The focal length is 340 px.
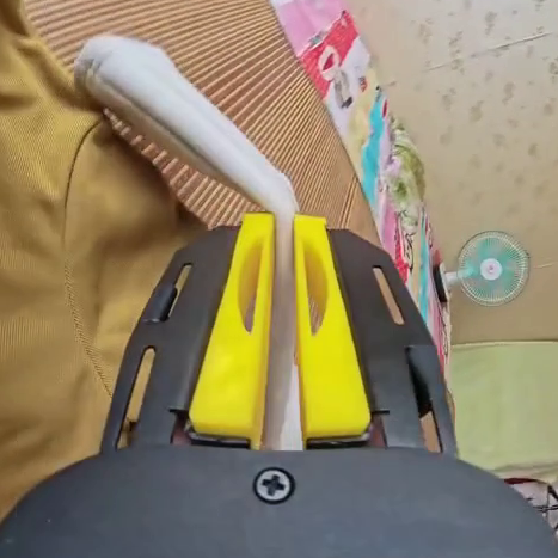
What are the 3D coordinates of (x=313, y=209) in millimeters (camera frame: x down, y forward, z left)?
(-119, 576, -61)

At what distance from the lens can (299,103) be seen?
1.973 feet

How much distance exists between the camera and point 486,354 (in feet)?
6.912

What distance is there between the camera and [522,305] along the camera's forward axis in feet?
5.910

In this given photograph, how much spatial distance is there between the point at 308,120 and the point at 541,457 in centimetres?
230.9

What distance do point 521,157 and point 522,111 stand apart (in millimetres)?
215

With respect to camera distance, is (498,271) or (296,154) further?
(498,271)

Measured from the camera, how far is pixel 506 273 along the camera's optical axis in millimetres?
1353

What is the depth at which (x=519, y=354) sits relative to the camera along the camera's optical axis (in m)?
1.989

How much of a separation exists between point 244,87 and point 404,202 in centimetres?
87.6

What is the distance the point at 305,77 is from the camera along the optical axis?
0.642 m

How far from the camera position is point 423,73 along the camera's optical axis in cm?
112.5

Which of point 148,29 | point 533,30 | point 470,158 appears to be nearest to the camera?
point 148,29

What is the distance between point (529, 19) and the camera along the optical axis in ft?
2.637

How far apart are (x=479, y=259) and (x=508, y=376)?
110.3 centimetres

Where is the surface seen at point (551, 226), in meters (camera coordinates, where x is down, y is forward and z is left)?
(-0.214, 1.377, -1.396)

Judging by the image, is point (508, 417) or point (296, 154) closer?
point (296, 154)
